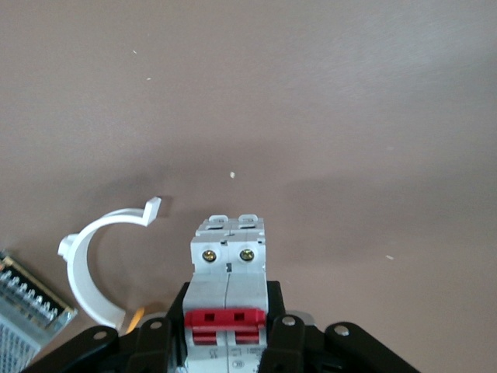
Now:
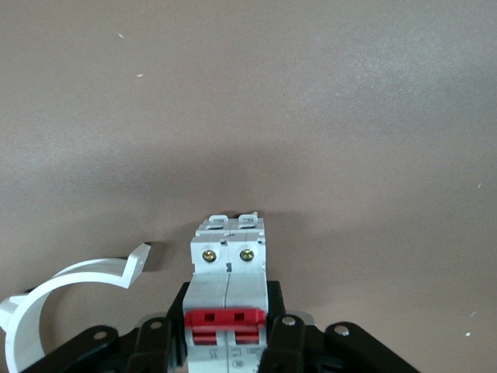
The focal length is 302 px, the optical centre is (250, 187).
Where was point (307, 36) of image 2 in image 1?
[261, 47]
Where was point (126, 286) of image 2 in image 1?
[146, 224]
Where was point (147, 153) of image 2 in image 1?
[156, 133]
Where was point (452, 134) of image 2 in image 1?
[367, 112]
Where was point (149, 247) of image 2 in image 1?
[160, 199]
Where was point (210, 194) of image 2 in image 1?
[199, 160]
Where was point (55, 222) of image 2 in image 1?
[95, 183]
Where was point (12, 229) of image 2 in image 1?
[66, 189]
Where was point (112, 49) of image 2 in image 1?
[128, 61]
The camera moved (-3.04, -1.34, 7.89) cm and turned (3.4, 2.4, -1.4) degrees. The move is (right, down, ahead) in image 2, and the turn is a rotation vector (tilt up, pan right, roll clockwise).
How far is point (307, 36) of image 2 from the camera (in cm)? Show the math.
Match in image 1: (261, 47)
Lens distortion: small
Without the rotation = (261, 47) rotated by (-3.4, -2.4, 1.4) degrees = (251, 68)
Shift in x = 251 − 307 = -56 px
Pixels from centre = 251 − 250 = 1 px
Depth = (focal length × move right − pixels from centre × move ahead) / shift = (302 × (-3.04) − 1 × 7.89) / (-56) = (-918.08 − 7.89) / (-56) = -925.97 / (-56) = 16.5 cm
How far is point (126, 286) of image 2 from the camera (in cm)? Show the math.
Match in image 1: (146, 224)
Lens distortion: small
Without the rotation = (146, 224) rotated by (-3.4, -2.4, 1.4) degrees = (130, 240)
Shift in y = 240 − 286 = -46 px
Pixels from centre = 240 − 187 = 53 px
Depth = (focal length × move down − pixels from centre × move ahead) / shift = (302 × (-1.34) − 53 × 7.89) / (-46) = (-404.68 − 418.17) / (-46) = -822.85 / (-46) = 17.9 cm
